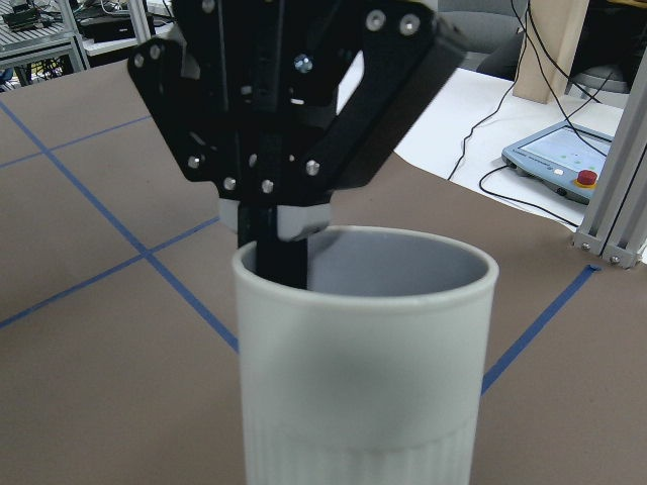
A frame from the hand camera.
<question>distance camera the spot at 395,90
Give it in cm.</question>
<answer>~13.7 cm</answer>
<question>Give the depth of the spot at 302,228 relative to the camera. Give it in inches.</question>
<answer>~6.6 in</answer>
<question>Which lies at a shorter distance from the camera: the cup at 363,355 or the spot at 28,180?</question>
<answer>The cup at 363,355</answer>
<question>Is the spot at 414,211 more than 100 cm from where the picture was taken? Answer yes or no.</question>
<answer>No</answer>
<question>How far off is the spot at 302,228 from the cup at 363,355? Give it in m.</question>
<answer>~0.055 m</answer>
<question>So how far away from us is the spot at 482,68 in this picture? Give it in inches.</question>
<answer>~54.7 in</answer>
